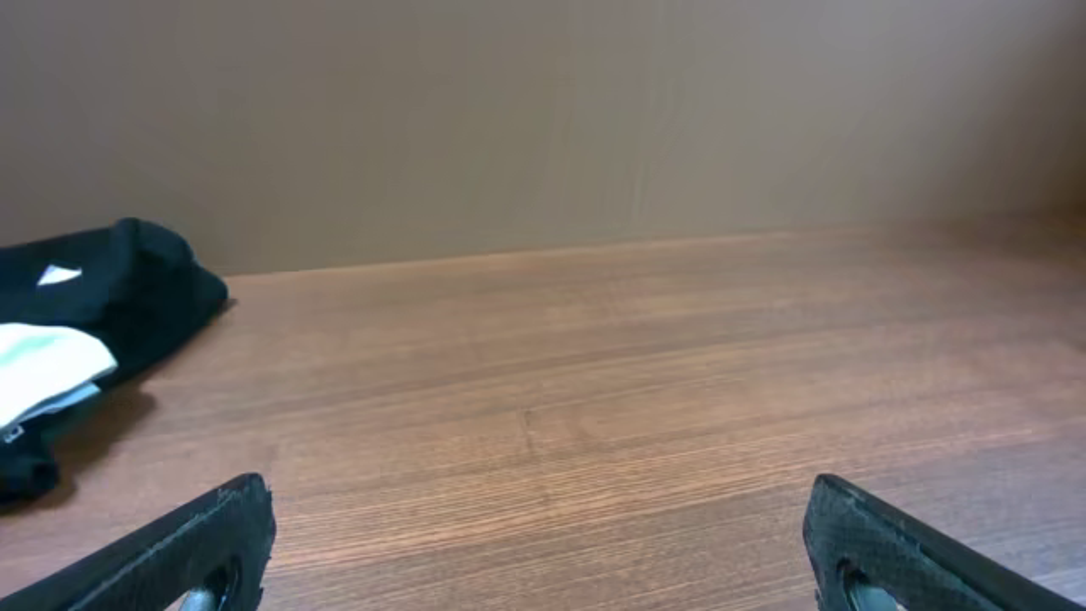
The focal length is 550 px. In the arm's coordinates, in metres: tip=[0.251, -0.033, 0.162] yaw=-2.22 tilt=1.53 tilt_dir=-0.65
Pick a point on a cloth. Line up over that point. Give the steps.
Cloth: at (55, 357)
Where the gripper would land: below the picture
Error right in the picture ≈ -0.312 m
Error up in the picture ≈ 0.224 m
Picture right, in the arm's axes = (cos(yaw), sin(yaw)) = (cos(-2.22), sin(-2.22)) = (-0.605, -0.797)
Picture up, in the arm's axes = (-sin(yaw), cos(yaw)) = (0.797, -0.605)
Move = error right · picture right + error up · picture up = -0.312 · (-0.605, -0.797) + 0.224 · (0.797, -0.605) = (0.367, 0.113) m
Goal = tip + move = (0.251, -0.033) + (0.367, 0.113) = (0.618, 0.080) m
Length of the move = √(0.367² + 0.113²) = 0.384 m
Lined up before moving (within 0.02 m)? 0.384 ≥ 0.02, so no
